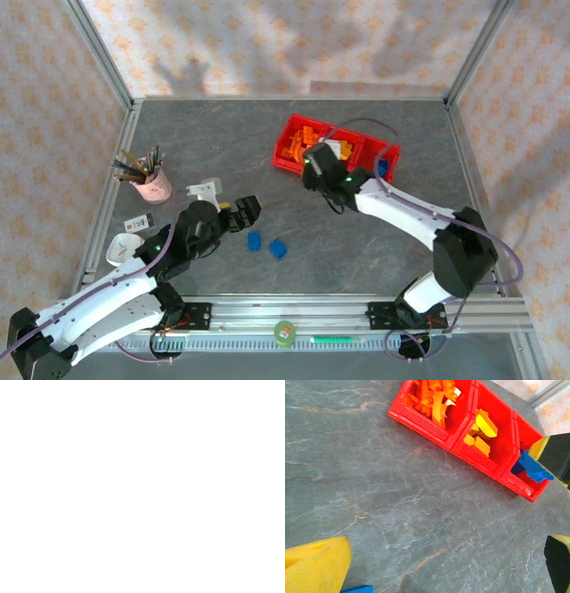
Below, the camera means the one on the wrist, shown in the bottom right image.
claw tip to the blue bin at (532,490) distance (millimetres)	395
